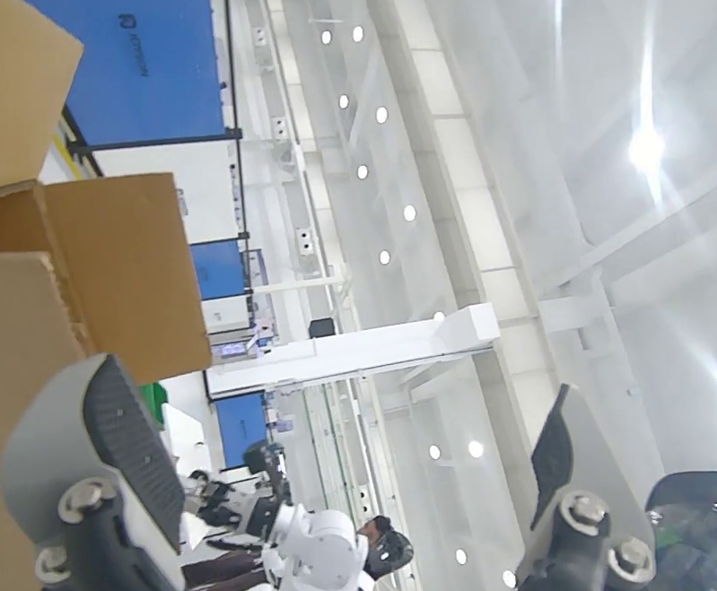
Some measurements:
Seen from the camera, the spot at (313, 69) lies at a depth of 7.94 m.
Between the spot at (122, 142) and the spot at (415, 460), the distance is 5.85 m.
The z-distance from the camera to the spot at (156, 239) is 0.48 m.
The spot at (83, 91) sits 2.60 m from the camera.
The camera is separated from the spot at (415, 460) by 6.71 m.
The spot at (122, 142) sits 2.99 m from the camera.
